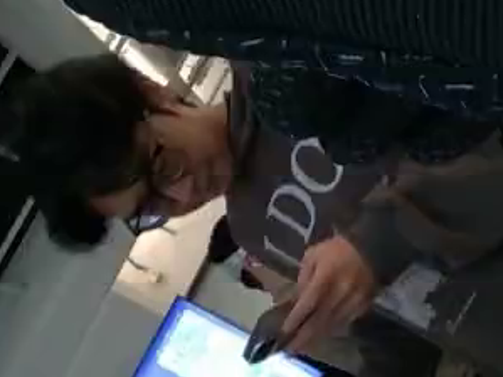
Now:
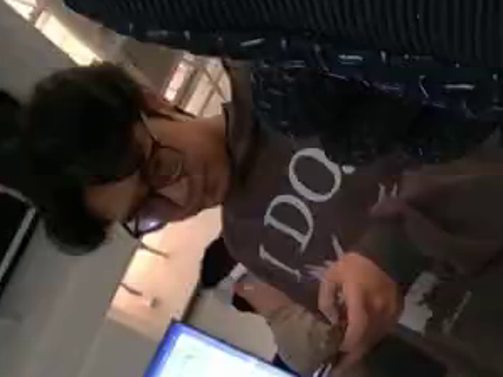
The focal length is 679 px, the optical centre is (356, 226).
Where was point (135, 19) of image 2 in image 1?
on the gripper
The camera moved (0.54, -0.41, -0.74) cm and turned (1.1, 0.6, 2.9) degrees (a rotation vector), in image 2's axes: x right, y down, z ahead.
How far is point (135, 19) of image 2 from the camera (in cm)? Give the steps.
Match in image 1: it moves with the camera, so can't triangulate
Depth by eye ≈ 9.6 cm
